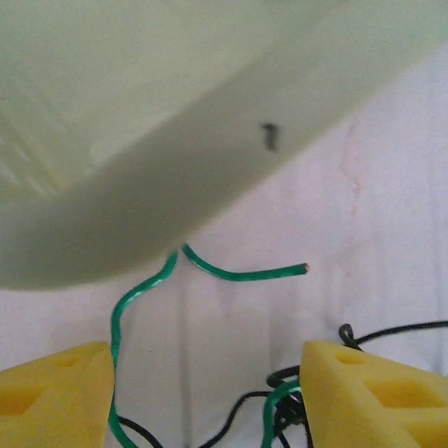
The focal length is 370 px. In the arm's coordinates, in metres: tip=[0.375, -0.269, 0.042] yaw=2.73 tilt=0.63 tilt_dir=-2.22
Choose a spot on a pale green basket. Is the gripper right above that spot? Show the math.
Pale green basket: at (182, 177)
Going straight down, the gripper lands at: (196, 346)
Offset right in the image ~ -0.004 m
Offset up in the image ~ 0.053 m
Image right, in the arm's axes = (cos(yaw), sin(yaw)) = (cos(2.73), sin(2.73)) = (-0.916, 0.400)
Image up, in the arm's axes = (-sin(yaw), cos(yaw)) = (-0.400, -0.916)
Move = offset right * image right + offset up * image up = -0.004 * (-0.916, 0.400) + 0.053 * (-0.400, -0.916) = (-0.018, -0.050) m
Goal = tip + move = (0.375, -0.269) + (-0.018, -0.050) = (0.357, -0.319) m
Distance to move = sqrt((-0.018)**2 + (-0.050)**2) = 0.053 m
Lined up (within 0.02 m)? 0.053 >= 0.02, so no
